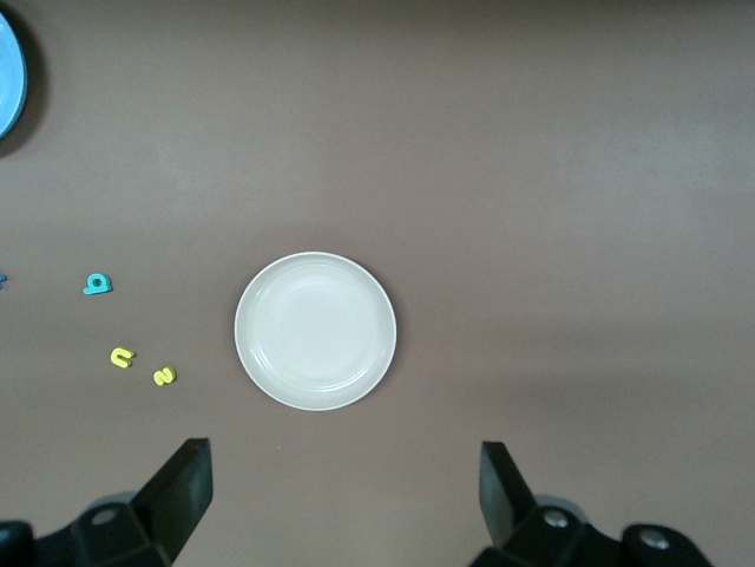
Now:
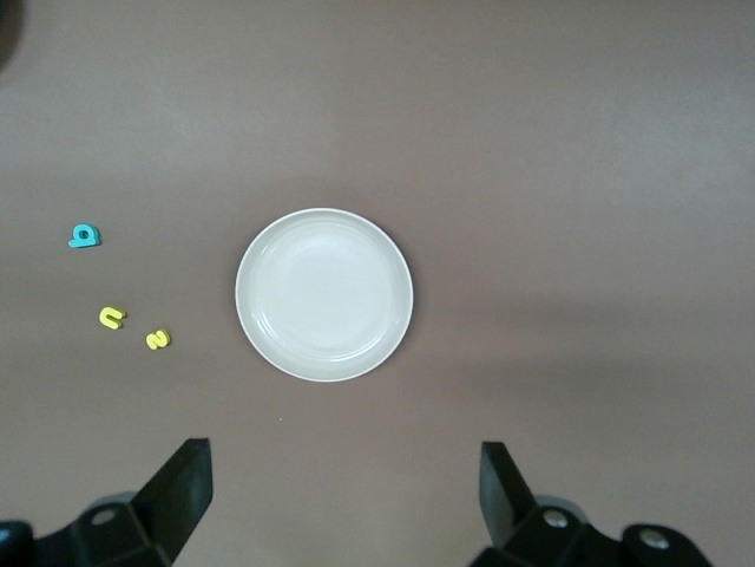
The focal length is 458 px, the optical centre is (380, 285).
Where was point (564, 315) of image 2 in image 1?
[537, 341]
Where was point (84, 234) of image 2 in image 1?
[97, 282]
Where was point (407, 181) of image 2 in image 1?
[387, 224]
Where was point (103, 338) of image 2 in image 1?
[114, 376]
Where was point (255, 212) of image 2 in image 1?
[251, 257]
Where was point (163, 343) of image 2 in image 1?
[169, 379]
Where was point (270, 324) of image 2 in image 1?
[267, 358]
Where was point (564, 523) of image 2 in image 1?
on the gripper
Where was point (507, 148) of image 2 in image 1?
[476, 192]
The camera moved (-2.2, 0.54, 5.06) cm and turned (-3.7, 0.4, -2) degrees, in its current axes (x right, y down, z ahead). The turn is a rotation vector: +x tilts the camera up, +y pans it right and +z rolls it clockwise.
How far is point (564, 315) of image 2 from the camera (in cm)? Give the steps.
Match in image 1: (537, 341)
Lens distortion: small
With the camera's turn undone = (537, 341) rotated by (3.7, -0.4, 2) degrees = (531, 316)
Shift in x = 531 - 564 = -33 px
Pixels from centre = 531 - 380 = 151 px
Depth = (focal length * move right - pixels from centre * move ahead) / shift = (458 * (-2.2) - 151 * 5.06) / (-33) = (-1007.6 - 764.06) / (-33) = -1771.66 / (-33) = 53.7 cm
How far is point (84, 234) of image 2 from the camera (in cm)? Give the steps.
Match in image 1: (97, 282)
Lens distortion: small
With the camera's turn undone = (97, 282) rotated by (3.7, -0.4, 2) degrees = (92, 242)
Shift in x = 92 - 84 = 8 px, too small to triangulate
Depth by eye ~ 52.7 cm
